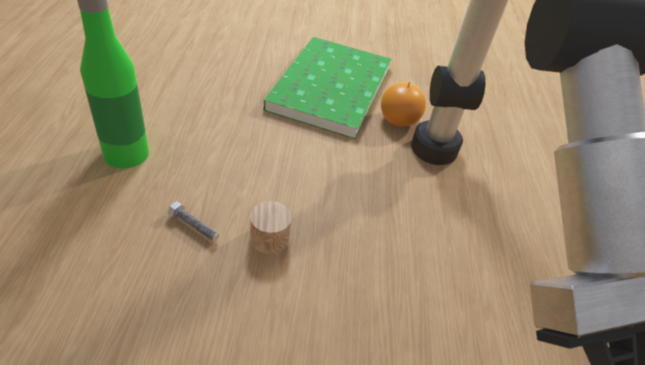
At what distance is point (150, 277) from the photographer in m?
0.551

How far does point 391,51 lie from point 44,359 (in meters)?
0.763

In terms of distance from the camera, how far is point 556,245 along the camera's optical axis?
2.148 ft

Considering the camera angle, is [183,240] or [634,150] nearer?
[634,150]

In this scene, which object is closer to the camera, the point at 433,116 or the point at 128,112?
the point at 128,112

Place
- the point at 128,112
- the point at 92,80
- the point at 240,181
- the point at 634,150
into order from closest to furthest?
the point at 634,150 → the point at 92,80 → the point at 128,112 → the point at 240,181

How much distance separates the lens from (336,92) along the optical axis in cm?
80.7

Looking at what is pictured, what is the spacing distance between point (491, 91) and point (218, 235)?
0.582 meters

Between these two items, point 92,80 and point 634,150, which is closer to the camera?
point 634,150

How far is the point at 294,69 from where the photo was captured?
33.08 inches

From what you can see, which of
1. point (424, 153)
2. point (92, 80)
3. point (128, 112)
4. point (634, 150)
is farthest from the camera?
point (424, 153)

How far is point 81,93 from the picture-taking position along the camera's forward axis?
2.506ft

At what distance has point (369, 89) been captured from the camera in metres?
0.824

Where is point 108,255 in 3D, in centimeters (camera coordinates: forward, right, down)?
(56.4, -24.5, 8.4)

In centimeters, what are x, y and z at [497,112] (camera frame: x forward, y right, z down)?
(85.7, 30.4, -12.1)

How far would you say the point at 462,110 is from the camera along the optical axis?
0.689 m

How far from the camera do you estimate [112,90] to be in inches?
22.68

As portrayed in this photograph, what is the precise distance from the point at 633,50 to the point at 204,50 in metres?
0.736

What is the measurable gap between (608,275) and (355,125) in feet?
1.656

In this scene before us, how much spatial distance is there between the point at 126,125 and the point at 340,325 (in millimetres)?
357

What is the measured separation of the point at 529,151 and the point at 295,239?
0.423 metres

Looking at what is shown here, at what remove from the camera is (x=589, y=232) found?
28.4 cm

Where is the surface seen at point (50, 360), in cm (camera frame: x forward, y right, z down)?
(47.4, -26.1, 17.1)
